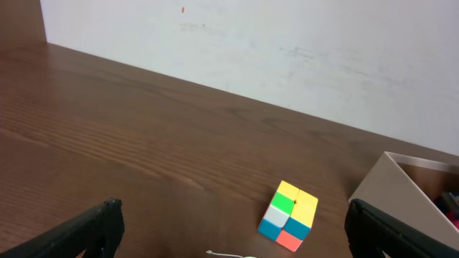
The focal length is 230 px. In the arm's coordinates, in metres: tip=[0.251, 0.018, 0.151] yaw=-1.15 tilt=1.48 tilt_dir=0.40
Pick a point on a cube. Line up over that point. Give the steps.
Cube: pixel (285, 224)
Spot straight below the gripper: below the picture
Offset right in the picture ≈ 0.096 m
Offset up in the picture ≈ 0.103 m
Picture right, in the arm's axes = (cos(yaw), sin(yaw)) = (cos(-1.15), sin(-1.15)) = (0.408, -0.913)
Picture up, in the arm's axes = (-sin(yaw), cos(yaw)) = (0.913, 0.408)
Move = offset right · picture right + offset up · picture up = 0.096 · (0.408, -0.913) + 0.103 · (0.913, 0.408) = (0.133, -0.046) m
Target = tip + move = (0.251, 0.018) + (0.133, -0.046) = (0.384, -0.028) m
Length of the move = √(0.133² + (-0.046)²) = 0.141 m
Lined up to begin with (within 0.02 m)? 0.141 ≥ 0.02, so no
